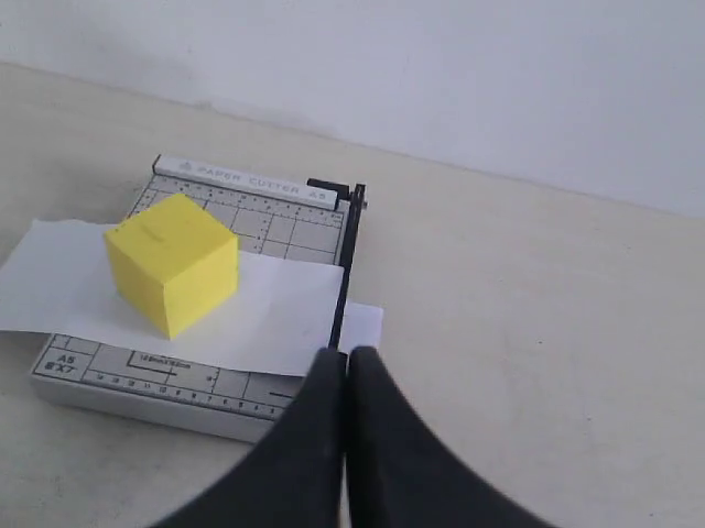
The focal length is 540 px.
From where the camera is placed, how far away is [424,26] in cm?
51.0

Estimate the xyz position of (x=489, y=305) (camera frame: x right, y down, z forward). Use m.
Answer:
(0.127, 0.064, 0.487)

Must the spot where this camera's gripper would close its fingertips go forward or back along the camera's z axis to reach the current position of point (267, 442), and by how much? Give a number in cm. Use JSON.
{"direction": "back", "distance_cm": 4.1}

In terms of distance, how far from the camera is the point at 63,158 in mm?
537

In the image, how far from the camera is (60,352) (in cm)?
36.0

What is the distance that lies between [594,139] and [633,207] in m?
0.107

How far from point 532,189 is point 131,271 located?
1.432 ft

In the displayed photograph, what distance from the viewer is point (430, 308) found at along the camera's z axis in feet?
1.559

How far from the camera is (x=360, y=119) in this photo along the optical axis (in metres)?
0.599

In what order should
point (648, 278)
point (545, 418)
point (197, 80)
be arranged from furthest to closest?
1. point (197, 80)
2. point (648, 278)
3. point (545, 418)

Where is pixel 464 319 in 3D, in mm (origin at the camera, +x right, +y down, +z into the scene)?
(101, 75, 472)

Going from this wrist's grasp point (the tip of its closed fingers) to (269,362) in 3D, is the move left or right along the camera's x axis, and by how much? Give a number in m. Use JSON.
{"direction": "left", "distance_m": 0.053}

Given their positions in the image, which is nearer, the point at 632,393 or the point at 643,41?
the point at 632,393

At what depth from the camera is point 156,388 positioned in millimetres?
352

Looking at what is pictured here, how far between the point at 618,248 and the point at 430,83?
257 mm

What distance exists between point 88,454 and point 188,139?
33.6cm

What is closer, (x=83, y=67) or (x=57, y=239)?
(x=57, y=239)

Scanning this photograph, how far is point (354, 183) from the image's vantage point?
57.6 centimetres

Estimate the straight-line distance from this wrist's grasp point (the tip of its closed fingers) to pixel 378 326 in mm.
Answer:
337

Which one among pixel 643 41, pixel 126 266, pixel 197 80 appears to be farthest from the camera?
pixel 197 80

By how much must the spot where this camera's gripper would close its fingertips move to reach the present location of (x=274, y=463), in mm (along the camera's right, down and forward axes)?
(-10, -3, -47)

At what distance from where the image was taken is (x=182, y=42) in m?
0.570

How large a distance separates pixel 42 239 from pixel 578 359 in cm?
45.0

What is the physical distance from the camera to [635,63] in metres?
0.499

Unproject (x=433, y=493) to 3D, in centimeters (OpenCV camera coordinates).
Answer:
(1.1, 3.2, 6.7)

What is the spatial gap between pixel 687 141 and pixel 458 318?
0.991 feet

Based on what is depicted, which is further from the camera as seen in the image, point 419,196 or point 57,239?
point 419,196
